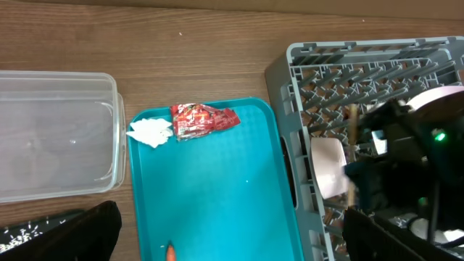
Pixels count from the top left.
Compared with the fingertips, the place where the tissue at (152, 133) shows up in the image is higher.
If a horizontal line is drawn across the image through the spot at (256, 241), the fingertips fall above it.
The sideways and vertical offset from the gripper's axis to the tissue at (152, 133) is 154 mm to the left and 129 mm down.
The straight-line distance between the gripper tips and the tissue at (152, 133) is 387 mm.
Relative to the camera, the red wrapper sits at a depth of 472 mm.
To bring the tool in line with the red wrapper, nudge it left.
